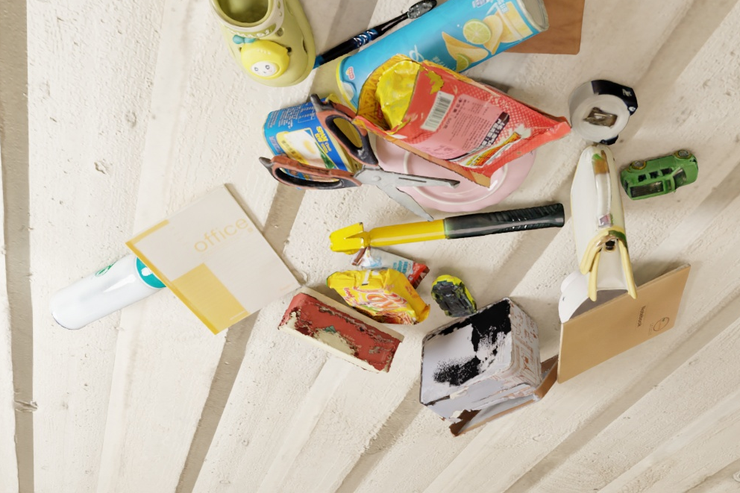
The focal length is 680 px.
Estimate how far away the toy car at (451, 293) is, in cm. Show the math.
Edges: (438, 276), (469, 315)
Physical size parallel to the image plane ≈ 7.2 cm
Size in the image = sqrt((469 - 438)^2 + (315 - 276)^2) = 50 px
Distance from the camera = focal length * physical size / size in the image = 680 * 7.2 / 50 = 97.9 cm
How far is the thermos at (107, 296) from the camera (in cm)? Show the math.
Edges: (54, 319), (150, 269)
Physical size parallel to the image plane ≈ 15.4 cm
Size in the image = sqrt((150 - 54)^2 + (319 - 269)^2) = 108 px
Distance from the camera = focal length * physical size / size in the image = 680 * 15.4 / 108 = 97.0 cm
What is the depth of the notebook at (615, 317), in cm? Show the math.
Edges: (558, 381), (690, 267)
Physical size parallel to the image plane ≈ 24.6 cm
Size in the image = sqrt((690 - 558)^2 + (381 - 267)^2) = 174 px
Distance from the camera = focal length * physical size / size in the image = 680 * 24.6 / 174 = 96.1 cm
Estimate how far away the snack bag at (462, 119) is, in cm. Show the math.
Edges: (369, 76), (537, 148)
Physical size parallel to the image plane ≈ 18.5 cm
Size in the image = sqrt((537 - 369)^2 + (148 - 76)^2) = 183 px
Distance from the camera = focal length * physical size / size in the image = 680 * 18.5 / 183 = 68.7 cm
